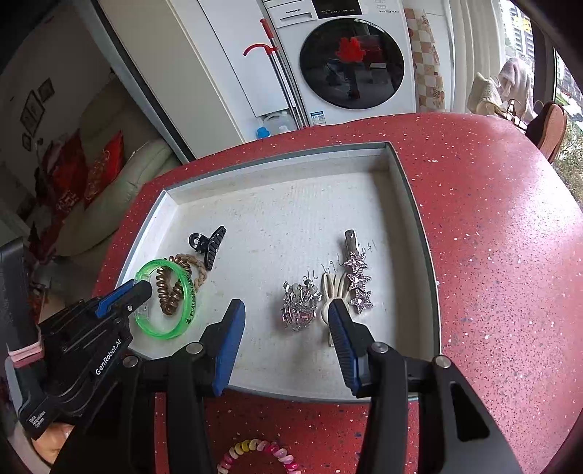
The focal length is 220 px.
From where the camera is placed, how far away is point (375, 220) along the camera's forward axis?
0.177m

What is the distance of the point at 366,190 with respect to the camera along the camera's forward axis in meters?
0.199

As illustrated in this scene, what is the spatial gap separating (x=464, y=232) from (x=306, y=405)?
0.183 metres

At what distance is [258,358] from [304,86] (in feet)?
3.621

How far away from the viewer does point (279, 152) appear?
29.2 centimetres

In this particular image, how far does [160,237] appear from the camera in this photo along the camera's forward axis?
264 millimetres

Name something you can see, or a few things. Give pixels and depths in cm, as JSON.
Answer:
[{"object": "rhinestone clip", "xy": [299, 310], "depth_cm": 14.8}, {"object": "white tray", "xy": [277, 161], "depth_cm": 22.2}]

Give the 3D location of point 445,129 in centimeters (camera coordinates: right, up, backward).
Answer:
(22.2, 16.6, -21.9)

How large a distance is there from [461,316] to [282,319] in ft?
0.435

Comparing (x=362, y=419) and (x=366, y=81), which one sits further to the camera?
(x=366, y=81)

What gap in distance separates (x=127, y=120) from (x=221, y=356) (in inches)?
57.74

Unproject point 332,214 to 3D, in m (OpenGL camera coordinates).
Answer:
(0.042, 0.030, -0.195)

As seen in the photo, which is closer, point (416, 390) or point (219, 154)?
point (416, 390)

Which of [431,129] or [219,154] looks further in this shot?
[219,154]

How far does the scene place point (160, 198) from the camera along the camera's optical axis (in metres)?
0.266

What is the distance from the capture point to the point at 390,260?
0.506 ft

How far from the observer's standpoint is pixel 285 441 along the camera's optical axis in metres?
0.109

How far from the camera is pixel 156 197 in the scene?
356 mm
